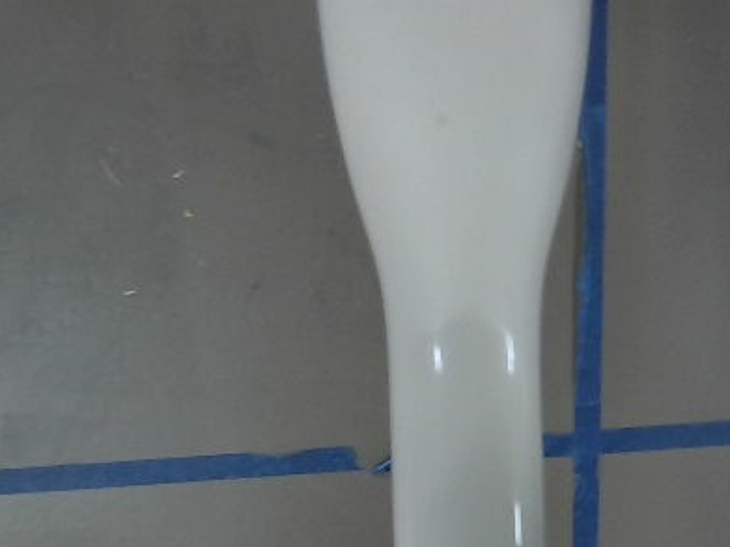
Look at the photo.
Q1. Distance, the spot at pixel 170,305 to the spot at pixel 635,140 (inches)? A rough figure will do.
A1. 6 inches

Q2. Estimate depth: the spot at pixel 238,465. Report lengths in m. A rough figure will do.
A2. 0.31 meters

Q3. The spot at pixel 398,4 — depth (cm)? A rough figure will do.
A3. 12 centimeters

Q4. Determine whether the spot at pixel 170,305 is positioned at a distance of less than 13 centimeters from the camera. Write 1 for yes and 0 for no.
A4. 0

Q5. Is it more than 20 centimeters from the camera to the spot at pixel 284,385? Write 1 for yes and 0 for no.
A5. 1

